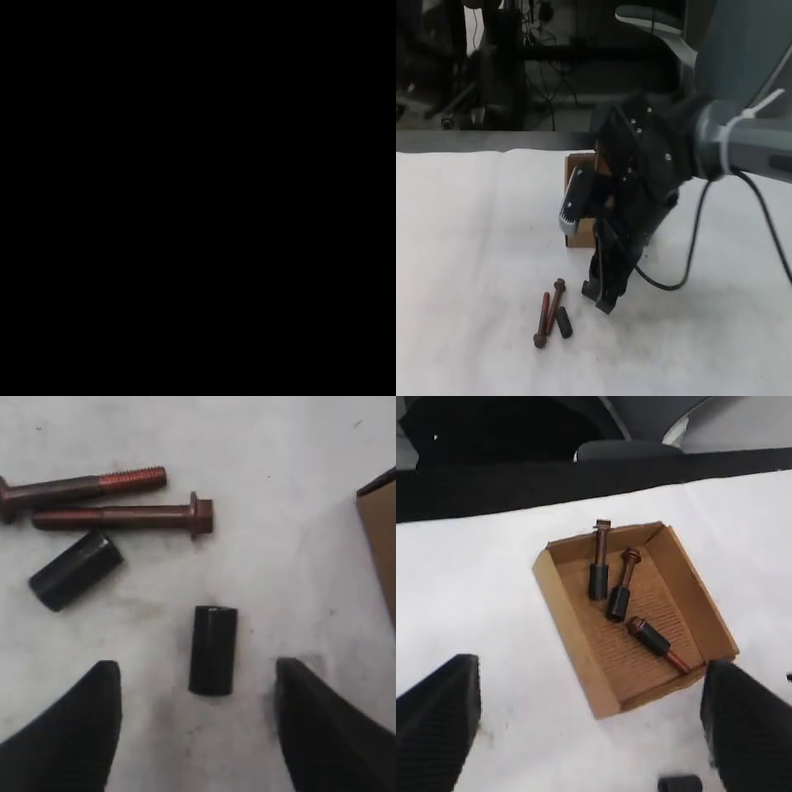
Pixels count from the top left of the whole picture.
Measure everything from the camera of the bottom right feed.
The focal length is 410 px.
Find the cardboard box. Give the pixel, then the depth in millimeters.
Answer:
[564, 614], 336 millimeters

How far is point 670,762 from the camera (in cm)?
36.2

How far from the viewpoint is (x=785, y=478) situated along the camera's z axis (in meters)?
0.652

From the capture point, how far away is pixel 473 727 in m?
0.114

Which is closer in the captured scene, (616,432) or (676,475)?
(676,475)

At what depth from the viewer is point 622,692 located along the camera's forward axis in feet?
1.202

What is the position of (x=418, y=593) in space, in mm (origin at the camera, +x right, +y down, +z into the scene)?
(-140, 0, 325)

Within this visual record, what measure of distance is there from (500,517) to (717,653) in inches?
9.79

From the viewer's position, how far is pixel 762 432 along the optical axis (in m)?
0.822

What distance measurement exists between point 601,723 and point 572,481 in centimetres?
26.0

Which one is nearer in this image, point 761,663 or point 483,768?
point 483,768

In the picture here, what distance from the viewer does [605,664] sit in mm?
371

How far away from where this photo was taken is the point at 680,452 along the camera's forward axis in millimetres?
615

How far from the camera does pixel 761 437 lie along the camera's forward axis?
2.717 ft

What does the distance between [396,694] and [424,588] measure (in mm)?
84

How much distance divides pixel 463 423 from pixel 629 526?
52.3 cm

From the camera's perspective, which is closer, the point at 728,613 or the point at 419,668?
the point at 419,668

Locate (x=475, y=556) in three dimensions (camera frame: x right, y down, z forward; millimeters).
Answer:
(-105, -33, 361)
